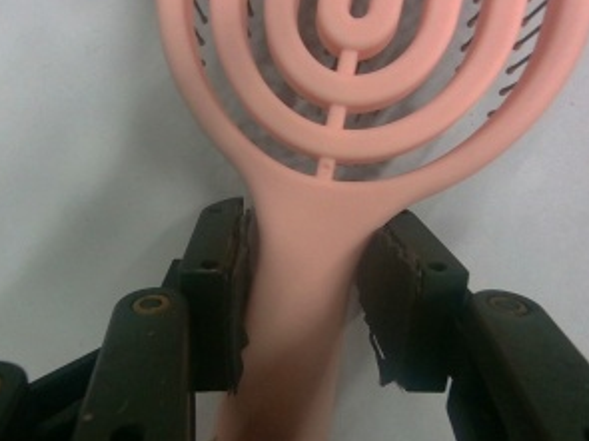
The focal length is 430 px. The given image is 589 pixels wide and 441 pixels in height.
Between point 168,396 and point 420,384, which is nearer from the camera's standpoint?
point 168,396

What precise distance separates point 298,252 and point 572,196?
7.4 centimetres

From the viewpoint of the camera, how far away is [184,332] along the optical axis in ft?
0.198

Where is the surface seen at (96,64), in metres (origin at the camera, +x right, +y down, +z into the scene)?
(-0.051, -0.040, 0.108)

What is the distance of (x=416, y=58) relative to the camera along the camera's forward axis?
0.069 meters

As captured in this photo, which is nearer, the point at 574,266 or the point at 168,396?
the point at 168,396

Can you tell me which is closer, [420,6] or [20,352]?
[420,6]

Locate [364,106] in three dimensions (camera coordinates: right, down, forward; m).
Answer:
(0.011, -0.018, 0.071)

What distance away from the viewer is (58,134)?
0.358 ft

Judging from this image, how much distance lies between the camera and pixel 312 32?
0.245 feet

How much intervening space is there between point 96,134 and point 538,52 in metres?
0.097

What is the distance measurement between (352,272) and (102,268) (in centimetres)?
6.8

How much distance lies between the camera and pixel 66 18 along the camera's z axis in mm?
108

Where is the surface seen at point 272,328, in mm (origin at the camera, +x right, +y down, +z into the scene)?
(-4, 20, 79)

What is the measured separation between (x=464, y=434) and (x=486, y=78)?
0.054 metres

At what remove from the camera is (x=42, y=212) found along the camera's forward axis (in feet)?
0.362

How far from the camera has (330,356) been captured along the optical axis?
8.3 cm

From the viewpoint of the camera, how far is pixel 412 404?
0.366 ft

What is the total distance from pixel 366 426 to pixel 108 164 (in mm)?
95

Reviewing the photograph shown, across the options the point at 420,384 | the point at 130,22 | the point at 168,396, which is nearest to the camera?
the point at 168,396

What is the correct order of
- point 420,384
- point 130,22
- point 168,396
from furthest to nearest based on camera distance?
point 130,22, point 420,384, point 168,396

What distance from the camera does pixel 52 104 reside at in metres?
0.109

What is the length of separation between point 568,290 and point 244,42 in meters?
0.096
